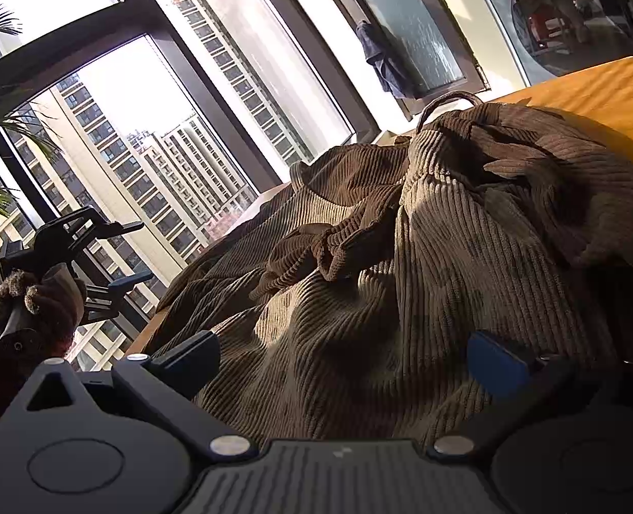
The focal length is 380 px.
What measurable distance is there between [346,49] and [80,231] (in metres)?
1.562

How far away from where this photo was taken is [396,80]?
4.992 feet

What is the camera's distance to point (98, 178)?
3.321 feet

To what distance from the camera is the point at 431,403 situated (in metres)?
0.140

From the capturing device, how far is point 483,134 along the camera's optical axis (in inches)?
8.54

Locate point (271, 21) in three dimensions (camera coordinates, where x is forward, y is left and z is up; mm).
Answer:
(1542, 230, 1098)

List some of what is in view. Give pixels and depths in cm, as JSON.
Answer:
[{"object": "rumpled brown sweater", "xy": [439, 266], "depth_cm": 17.1}]

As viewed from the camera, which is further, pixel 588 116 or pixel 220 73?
pixel 220 73

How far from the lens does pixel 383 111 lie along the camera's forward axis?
1719 mm

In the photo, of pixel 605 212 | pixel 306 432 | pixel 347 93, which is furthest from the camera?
pixel 347 93

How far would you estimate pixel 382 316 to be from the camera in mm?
184

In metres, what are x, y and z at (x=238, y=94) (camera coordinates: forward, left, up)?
(1.393, 0.313, 0.634)

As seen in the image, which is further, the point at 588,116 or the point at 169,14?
the point at 169,14

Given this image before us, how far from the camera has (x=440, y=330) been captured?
0.156 meters

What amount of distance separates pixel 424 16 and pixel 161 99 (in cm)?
108.2

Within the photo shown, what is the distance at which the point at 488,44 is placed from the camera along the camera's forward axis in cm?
122.5

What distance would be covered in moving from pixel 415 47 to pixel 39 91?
1.449 meters

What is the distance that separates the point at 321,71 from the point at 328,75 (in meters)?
0.039
